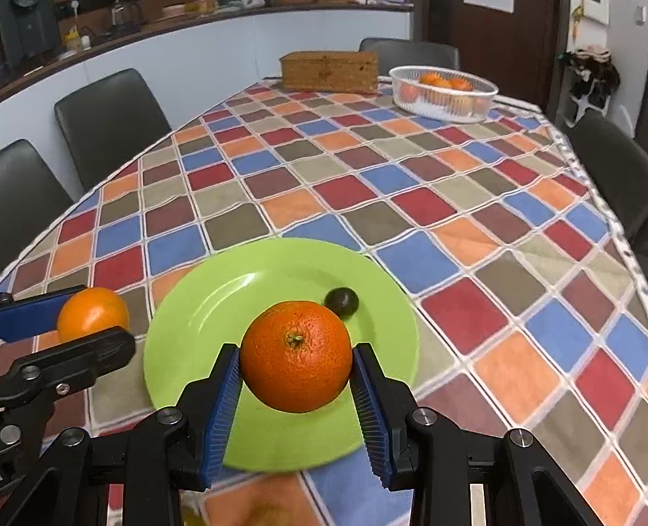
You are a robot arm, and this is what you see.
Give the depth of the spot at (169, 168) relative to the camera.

Approximately 52.1 cm.

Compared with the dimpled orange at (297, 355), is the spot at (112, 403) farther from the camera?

Yes.

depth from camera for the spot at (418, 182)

Approximately 45.5 cm.

